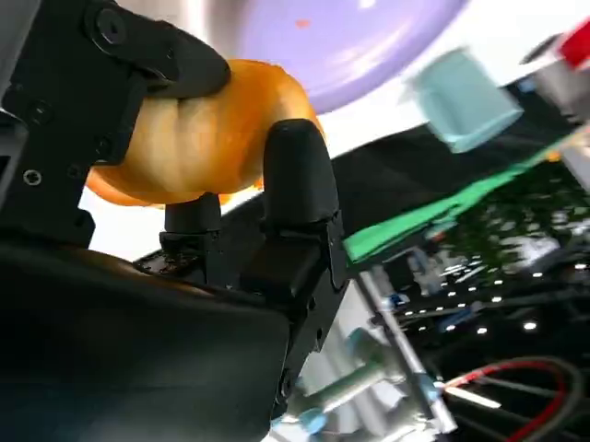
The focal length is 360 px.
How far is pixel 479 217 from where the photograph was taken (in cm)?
392.9

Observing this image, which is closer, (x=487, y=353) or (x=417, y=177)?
(x=417, y=177)

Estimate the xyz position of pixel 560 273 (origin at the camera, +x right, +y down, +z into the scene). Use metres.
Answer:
(2.830, 0.529, 3.823)

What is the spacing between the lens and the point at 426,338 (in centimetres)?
459.3

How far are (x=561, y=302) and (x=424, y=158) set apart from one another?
4097mm

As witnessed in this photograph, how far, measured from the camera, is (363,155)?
2.944 feet

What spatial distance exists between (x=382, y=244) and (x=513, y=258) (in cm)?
346.4

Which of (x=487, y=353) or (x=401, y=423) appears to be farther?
(x=487, y=353)

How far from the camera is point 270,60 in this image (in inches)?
10.27

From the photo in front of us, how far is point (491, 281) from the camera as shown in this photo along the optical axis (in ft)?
13.846

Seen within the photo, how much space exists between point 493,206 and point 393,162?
351.4 centimetres

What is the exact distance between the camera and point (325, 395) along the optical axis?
1.140 m

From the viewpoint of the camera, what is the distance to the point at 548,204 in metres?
3.574

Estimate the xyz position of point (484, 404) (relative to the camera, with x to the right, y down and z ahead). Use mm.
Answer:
(2169, 2072, 4102)

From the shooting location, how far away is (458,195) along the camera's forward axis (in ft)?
3.017

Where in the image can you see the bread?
(203,137)

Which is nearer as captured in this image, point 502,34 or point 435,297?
point 502,34

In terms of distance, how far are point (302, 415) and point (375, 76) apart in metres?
1.028
